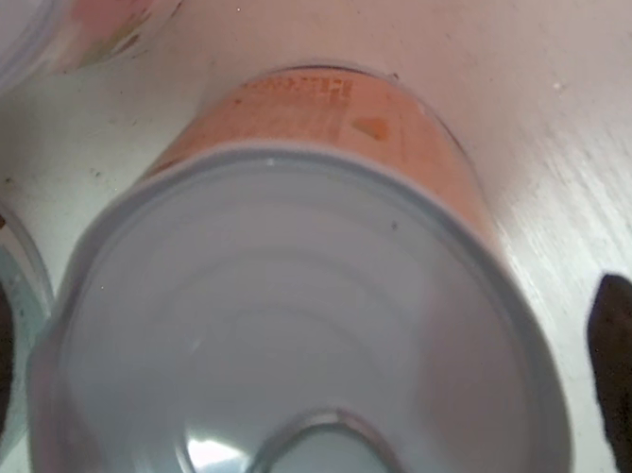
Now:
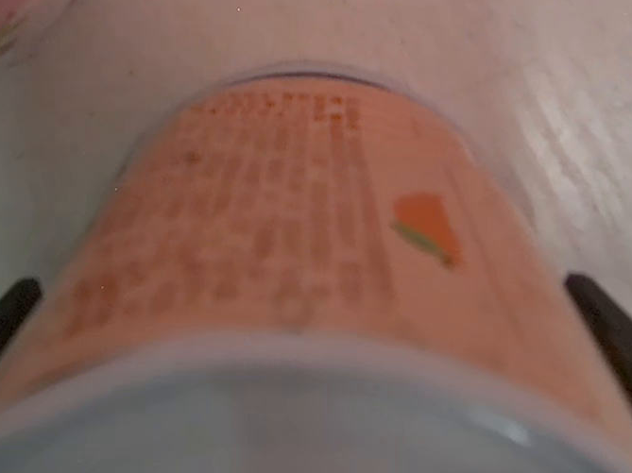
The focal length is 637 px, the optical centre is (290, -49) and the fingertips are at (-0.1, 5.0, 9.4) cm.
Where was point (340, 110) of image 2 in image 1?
[339, 86]
